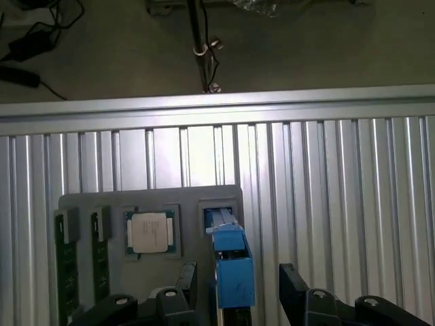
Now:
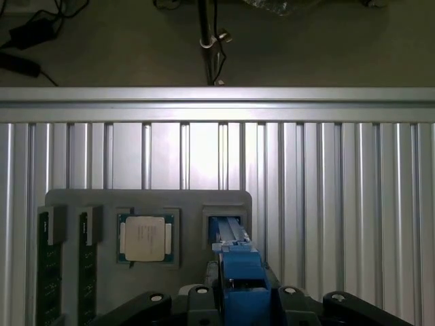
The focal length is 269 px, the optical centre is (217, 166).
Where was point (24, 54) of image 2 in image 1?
[24, 66]
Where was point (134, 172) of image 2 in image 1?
[140, 174]
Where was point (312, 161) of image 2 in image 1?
[298, 156]
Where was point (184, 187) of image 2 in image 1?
[185, 185]
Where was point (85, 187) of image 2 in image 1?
[96, 190]
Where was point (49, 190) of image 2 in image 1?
[64, 195]
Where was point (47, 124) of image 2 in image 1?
[60, 134]
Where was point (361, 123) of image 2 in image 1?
[341, 120]
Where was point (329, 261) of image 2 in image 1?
[318, 246]
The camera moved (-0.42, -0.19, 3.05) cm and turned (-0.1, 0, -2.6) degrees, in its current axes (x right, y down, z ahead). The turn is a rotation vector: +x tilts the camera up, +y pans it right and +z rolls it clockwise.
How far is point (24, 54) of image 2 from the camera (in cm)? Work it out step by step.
Match in image 1: (24, 66)
Lens distortion: small
With the camera's turn undone = (24, 66) rotated by (0.1, 0, 2.6) degrees = (29, 57)
Disparity in x = 29 - 24 = 5 px, too small to triangulate
Estimated depth: about 111.6 cm
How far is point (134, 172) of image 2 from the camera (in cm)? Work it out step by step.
Match in image 1: (140, 174)
Lens distortion: small
With the camera's turn undone = (140, 174) rotated by (0.1, 0, 2.6) degrees = (140, 170)
Disparity in x = 140 - 134 = 6 px, too small to triangulate
Estimated depth: about 27.4 cm
